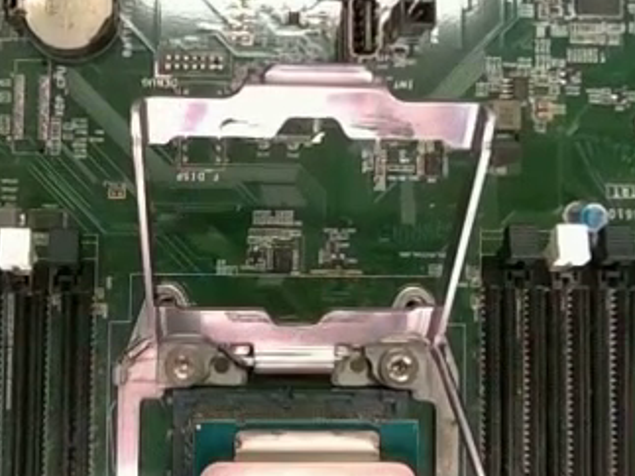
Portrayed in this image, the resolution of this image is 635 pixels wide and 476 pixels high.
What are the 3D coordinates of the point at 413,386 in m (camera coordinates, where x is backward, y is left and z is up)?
(-0.175, -0.021, -0.032)

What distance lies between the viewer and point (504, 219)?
18.3 cm

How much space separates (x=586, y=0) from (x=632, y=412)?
0.095m

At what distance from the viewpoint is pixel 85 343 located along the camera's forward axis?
16.9 cm

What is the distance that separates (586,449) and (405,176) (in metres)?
0.072

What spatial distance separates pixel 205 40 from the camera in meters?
0.176

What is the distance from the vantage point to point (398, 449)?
0.158 m

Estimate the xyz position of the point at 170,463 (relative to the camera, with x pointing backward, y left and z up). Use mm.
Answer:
(-167, 32, -48)

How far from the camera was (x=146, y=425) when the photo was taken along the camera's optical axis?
0.559ft

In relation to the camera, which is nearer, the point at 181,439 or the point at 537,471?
the point at 181,439

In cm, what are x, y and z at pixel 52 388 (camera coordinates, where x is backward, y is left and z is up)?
(-16.8, 5.8, -3.3)

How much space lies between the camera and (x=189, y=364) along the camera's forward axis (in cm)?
16.9

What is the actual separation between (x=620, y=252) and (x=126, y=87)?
0.112 meters

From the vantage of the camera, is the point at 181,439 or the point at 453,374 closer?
the point at 181,439

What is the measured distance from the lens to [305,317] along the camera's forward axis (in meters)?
0.177

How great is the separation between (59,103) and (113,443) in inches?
3.01

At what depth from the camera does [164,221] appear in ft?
0.570

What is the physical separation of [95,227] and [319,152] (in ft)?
0.175

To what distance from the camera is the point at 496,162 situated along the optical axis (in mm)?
183

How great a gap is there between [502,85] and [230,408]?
3.76 inches

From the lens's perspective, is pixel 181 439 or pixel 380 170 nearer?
pixel 181 439
